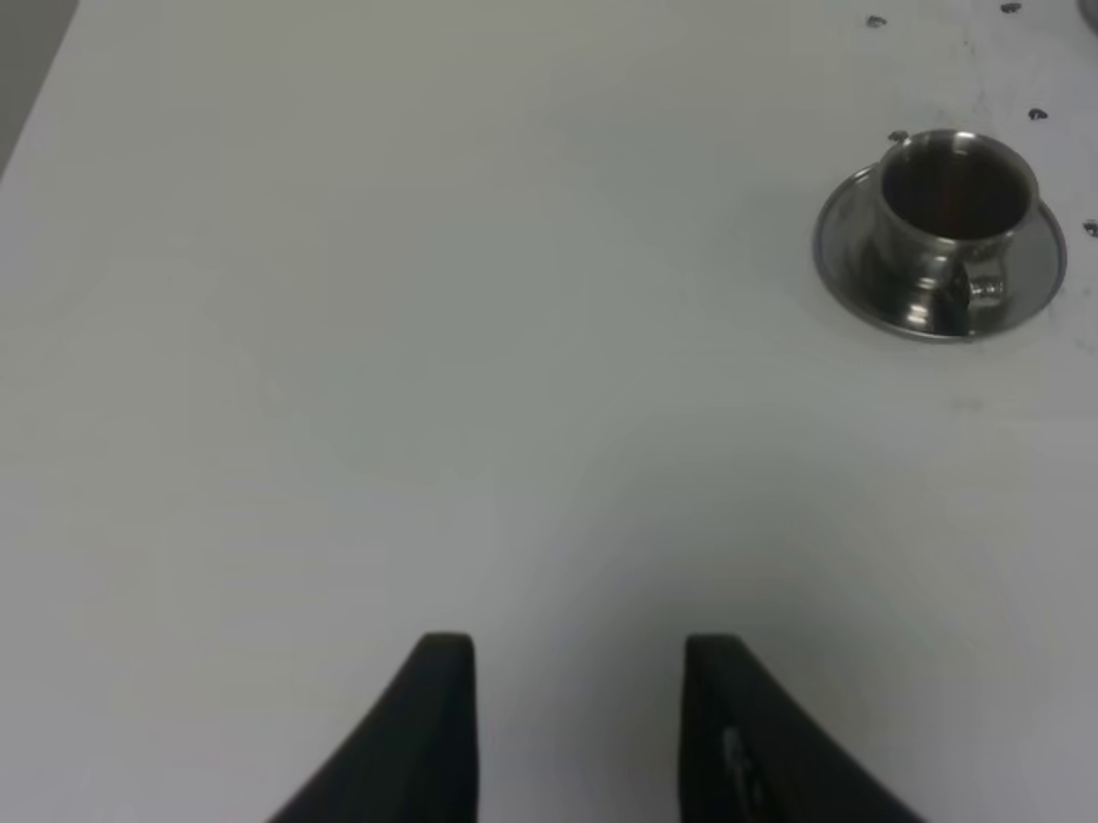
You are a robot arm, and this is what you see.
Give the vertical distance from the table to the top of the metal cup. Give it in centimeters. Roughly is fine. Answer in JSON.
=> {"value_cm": 4}
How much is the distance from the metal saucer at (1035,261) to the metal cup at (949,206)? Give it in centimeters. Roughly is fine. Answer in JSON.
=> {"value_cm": 4}
